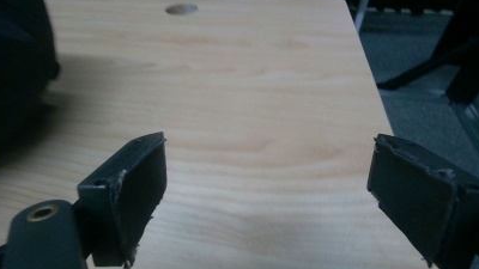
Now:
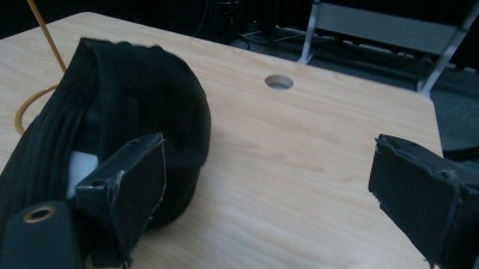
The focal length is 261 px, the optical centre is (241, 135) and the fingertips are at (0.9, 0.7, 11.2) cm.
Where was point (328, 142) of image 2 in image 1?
[238, 47]
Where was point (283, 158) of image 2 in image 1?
[185, 68]
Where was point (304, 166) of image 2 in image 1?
[211, 70]
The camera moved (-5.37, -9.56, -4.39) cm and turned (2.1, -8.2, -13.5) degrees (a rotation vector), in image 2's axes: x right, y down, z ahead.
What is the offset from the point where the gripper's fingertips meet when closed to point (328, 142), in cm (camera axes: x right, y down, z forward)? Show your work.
Match in image 1: (238, 47)
Lens distortion: small
With the camera's turn undone = (238, 47) rotated by (-2.1, 8.2, 13.5) degrees = (295, 62)
Shift in y = 62 − 142 = -80 px
Pixels from centre = 62 − 135 = -73 px
Depth = (focal length × move down − pixels from centre × move ahead) ÷ shift = (261 × (-9.56) − (-73) × (-4.39)) ÷ (-80) = (-2495.16 − 320.47) ÷ (-80) = -2815.63 ÷ (-80) = 35.2 cm
Right of the camera = (x − centre x) × depth ÷ focal length = (328 − 241) × 35.2 ÷ 261 = 11.7 cm
Down from the camera = (y − centre y) × depth ÷ focal length = (142 − 135) × 35.2 ÷ 261 = 0.9 cm
From the fingertips = (right, down, depth) − fingertips = (11.7, 0.9, 35.2) − (0.9, 0.7, 11.2) = (10.8, 0.2, 24.0) cm
If I closed now, would that point be between the fingertips? no
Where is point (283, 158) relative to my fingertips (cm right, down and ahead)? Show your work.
Match in image 1: (185, 68)
Lens distortion: small
With the camera's turn undone = (185, 68) rotated by (-2.1, 8.2, 13.5) degrees = (239, 72)
Shift in y = 72 − 158 = -86 px
Pixels from centre = 72 − 135 = -63 px
Depth = (focal length × move down − pixels from centre × move ahead) ÷ shift = (261 × (-9.56) − (-63) × (-4.39)) ÷ (-86) = (-2495.16 − 276.57) ÷ (-86) = -2771.73 ÷ (-86) = 32.2 cm
Right of the camera = (x − centre x) × depth ÷ focal length = (283 − 241) × 32.2 ÷ 261 = 5.2 cm
Down from the camera = (y − centre y) × depth ÷ focal length = (158 − 135) × 32.2 ÷ 261 = 2.8 cm
From the fingertips = (right, down, depth) − fingertips = (5.2, 2.8, 32.2) − (0.9, 0.7, 11.2) = (4.3, 2.1, 21.0) cm
If I closed now, would that point be between the fingertips? no
